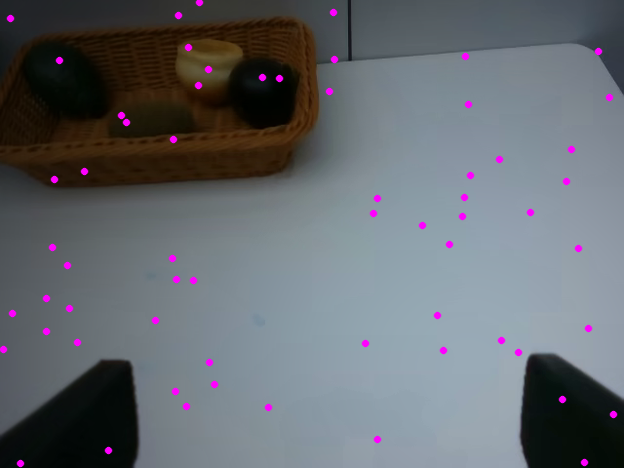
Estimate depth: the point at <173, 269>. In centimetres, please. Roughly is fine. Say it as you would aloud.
Forty-nine centimetres.
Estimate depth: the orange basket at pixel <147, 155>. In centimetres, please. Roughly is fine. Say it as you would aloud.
Forty-nine centimetres.
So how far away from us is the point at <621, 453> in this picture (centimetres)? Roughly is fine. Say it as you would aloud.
Nine centimetres.
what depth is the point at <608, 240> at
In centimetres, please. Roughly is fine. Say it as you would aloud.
Forty-eight centimetres.
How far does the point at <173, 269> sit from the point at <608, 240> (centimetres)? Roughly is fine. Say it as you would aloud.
Thirty-five centimetres.
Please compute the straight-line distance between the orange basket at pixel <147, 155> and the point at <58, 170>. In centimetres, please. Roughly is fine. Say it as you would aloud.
Ten centimetres.
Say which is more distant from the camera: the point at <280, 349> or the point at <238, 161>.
The point at <238, 161>.
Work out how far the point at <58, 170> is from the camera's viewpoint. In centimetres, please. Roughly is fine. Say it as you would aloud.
Fifty-three centimetres.
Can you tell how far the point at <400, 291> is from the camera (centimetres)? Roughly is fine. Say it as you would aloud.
Forty-six centimetres.
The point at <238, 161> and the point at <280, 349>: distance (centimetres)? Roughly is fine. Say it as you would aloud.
Nineteen centimetres.
